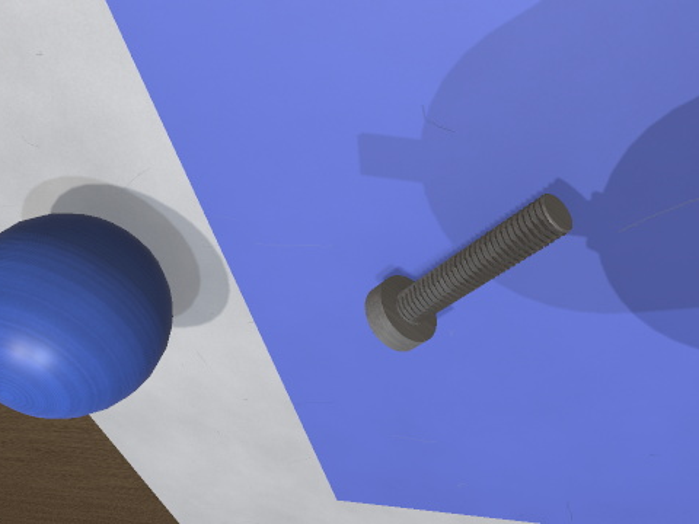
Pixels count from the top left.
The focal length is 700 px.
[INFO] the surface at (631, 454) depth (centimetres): 25.4
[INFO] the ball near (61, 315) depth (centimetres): 19.8
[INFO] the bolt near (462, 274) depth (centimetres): 19.4
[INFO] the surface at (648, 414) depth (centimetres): 23.7
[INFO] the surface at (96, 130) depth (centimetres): 21.7
